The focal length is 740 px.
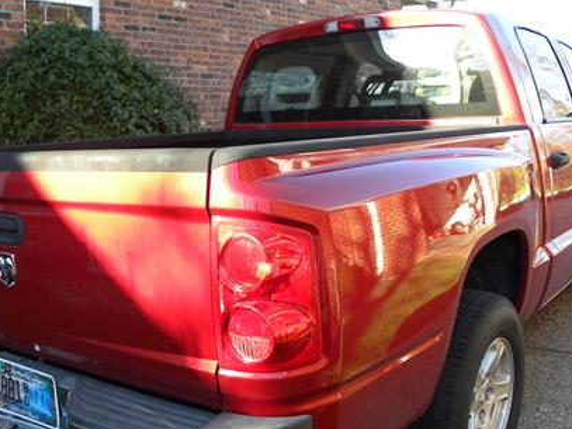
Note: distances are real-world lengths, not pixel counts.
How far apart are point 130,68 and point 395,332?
513 cm

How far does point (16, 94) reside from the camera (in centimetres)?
619

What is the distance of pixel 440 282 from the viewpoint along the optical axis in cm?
232

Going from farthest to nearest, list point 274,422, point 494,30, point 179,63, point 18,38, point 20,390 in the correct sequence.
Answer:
point 179,63, point 18,38, point 494,30, point 20,390, point 274,422

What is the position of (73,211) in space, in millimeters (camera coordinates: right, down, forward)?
(-601, -7, 2115)

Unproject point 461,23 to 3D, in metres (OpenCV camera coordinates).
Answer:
(0.83, -0.90, 3.49)

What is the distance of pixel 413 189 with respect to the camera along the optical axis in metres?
2.23

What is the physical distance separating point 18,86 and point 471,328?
4.83 metres

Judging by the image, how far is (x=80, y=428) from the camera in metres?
2.02

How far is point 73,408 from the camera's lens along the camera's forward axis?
2.07 m

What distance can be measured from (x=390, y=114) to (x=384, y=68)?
9.2 inches

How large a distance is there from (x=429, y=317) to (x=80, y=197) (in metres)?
1.10

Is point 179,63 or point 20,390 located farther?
point 179,63

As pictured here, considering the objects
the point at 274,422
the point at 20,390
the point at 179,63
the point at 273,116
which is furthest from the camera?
the point at 179,63

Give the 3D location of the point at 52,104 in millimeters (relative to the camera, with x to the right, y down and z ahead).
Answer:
(-1910, -895, 6162)

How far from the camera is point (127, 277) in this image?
6.65 feet

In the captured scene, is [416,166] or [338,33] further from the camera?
[338,33]

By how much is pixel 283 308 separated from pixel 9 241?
38.9 inches

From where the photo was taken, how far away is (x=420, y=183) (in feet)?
7.46

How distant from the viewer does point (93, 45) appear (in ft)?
21.5

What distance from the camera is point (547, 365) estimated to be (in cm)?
403

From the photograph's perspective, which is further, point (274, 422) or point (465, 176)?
point (465, 176)

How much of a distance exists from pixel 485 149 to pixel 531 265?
2.12ft
